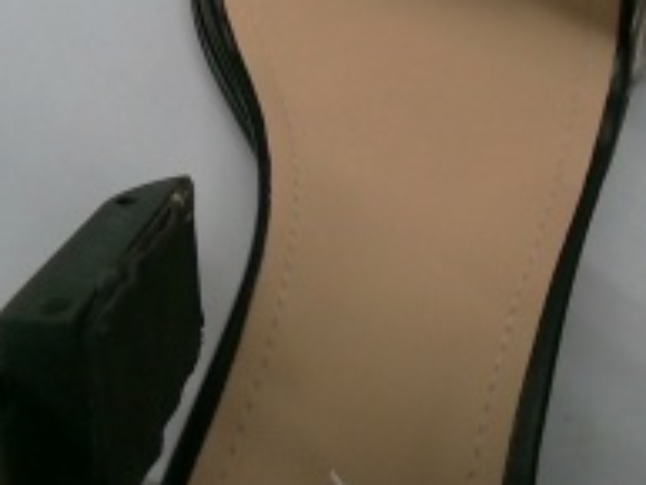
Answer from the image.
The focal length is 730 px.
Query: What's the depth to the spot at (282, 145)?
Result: 11.9cm
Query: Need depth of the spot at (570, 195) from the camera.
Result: 11.8cm
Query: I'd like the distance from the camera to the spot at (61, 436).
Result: 7.2cm
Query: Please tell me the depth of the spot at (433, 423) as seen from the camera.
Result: 11.3cm
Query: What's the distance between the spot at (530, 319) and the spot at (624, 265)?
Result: 3.6cm
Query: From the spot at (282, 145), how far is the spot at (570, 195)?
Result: 4.8cm
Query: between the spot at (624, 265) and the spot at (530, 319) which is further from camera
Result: the spot at (624, 265)
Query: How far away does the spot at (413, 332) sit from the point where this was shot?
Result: 11.5cm
